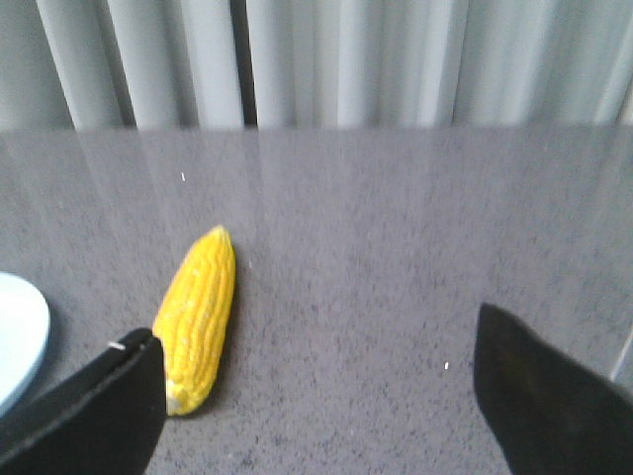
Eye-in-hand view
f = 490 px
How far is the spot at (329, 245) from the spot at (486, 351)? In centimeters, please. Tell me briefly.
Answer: 35.8 cm or so.
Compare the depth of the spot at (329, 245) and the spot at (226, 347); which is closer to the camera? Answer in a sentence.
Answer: I'd say the spot at (226, 347).
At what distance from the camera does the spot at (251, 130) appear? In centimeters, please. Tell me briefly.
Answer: About 68.2 cm from the camera.
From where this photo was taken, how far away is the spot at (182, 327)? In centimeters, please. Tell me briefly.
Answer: Maybe 32.2 cm.
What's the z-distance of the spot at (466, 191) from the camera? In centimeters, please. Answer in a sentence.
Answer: It's roughly 54.3 cm from the lens.
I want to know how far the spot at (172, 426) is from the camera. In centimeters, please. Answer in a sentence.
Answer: I'd estimate 31.9 cm.
